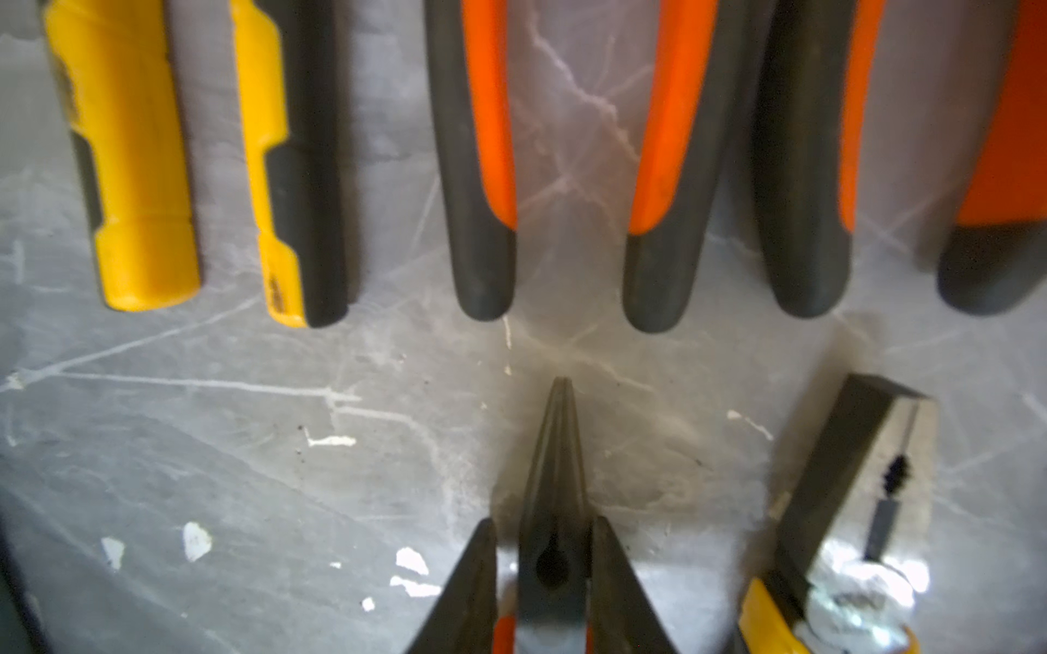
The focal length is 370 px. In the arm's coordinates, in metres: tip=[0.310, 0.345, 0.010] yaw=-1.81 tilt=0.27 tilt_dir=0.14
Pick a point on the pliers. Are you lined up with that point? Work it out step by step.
Pliers: at (823, 32)
Where the gripper would land: (537, 539)
Offset right in the image ≈ 0.045 m
Offset up in the image ≈ 0.099 m
Image right, in the arm's axes = (cos(yaw), sin(yaw)) = (cos(-1.81), sin(-1.81)) = (-0.237, -0.972)
Image up, in the arm's axes = (-sin(yaw), cos(yaw)) = (0.972, -0.237)
Move = offset right · image right + offset up · image up = 0.045 · (-0.237, -0.972) + 0.099 · (0.972, -0.237) = (0.086, -0.067) m
Goal = tip + move = (0.310, 0.345) + (0.086, -0.067) = (0.396, 0.278) m
Length of the move = √(0.086² + (-0.067)²) = 0.109 m
Lined up (within 0.02 m)? 0.109 ≥ 0.02, so no
